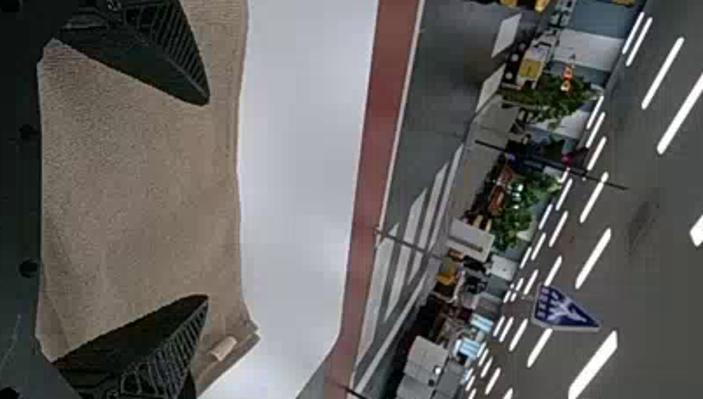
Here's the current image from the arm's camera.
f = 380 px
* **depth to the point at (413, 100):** 349 centimetres
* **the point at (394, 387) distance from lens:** 921 centimetres
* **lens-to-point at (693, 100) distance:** 484 centimetres
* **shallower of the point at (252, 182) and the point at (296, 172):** The point at (252, 182)
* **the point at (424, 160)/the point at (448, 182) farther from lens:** The point at (448, 182)
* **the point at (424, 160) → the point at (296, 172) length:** 427 centimetres
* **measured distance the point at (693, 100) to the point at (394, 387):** 811 centimetres
